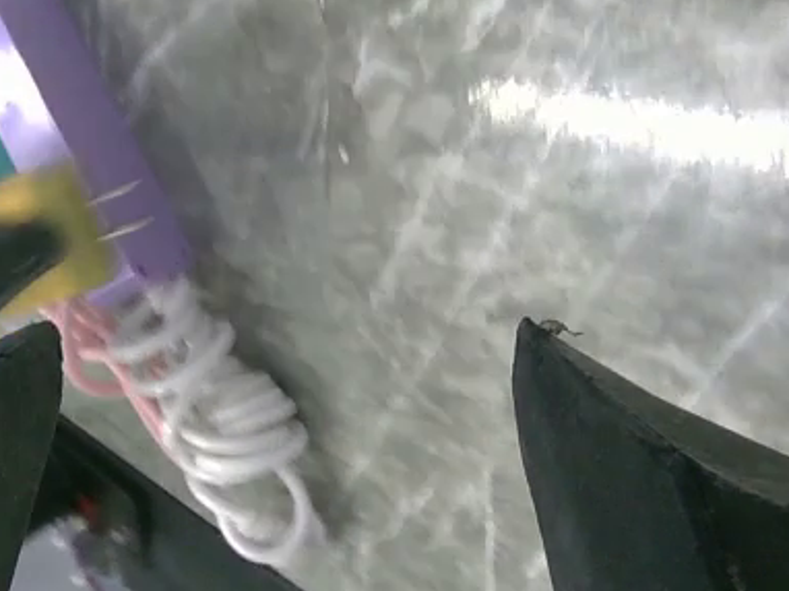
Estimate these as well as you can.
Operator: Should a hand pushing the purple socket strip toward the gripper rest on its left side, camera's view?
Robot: Yes.
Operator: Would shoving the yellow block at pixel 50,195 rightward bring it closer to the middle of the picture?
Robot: Yes.
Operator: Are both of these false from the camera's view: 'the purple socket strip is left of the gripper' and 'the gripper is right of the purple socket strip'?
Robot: No.
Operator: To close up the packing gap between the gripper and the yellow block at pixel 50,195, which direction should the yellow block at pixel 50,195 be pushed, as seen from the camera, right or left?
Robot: Right.
